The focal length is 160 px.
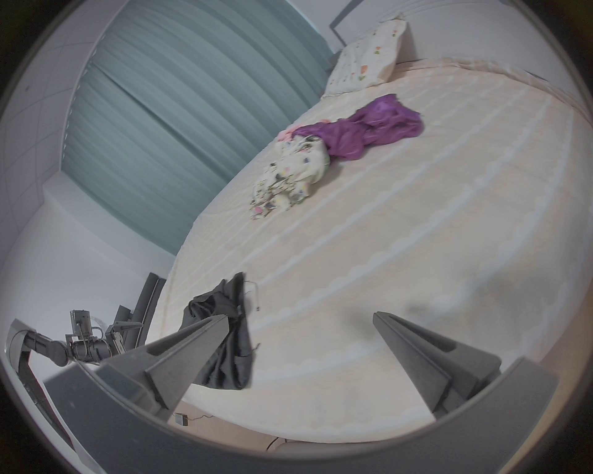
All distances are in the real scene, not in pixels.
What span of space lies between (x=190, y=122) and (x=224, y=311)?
1750 millimetres

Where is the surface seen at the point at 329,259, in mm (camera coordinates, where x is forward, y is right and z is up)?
(217, 46, -30)

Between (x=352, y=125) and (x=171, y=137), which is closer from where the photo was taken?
(x=352, y=125)

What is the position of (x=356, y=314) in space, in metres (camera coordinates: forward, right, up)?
(0.153, 0.064, -0.081)

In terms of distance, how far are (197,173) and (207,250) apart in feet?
4.426

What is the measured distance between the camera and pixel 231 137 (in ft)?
4.366

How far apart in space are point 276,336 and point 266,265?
13.5 cm

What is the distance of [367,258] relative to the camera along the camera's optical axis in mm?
181

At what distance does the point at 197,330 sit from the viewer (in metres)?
0.066

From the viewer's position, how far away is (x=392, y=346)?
67 mm

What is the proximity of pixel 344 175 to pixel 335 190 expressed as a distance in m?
0.043

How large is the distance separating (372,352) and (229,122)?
5.768 ft

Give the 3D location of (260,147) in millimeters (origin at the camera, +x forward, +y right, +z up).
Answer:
(1443, -348, 890)

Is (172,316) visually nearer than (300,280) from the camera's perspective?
No

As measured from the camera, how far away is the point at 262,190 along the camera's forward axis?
374 mm

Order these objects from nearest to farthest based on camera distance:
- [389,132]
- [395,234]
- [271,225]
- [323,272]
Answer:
[395,234] < [323,272] < [389,132] < [271,225]

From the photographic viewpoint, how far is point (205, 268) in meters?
0.525

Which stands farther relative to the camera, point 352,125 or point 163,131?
point 163,131

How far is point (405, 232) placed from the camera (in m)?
0.164

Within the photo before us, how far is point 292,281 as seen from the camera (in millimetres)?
238

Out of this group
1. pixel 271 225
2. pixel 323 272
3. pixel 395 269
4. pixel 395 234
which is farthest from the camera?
pixel 271 225

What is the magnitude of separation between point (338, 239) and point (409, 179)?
0.138m

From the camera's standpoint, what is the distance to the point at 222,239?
555 mm
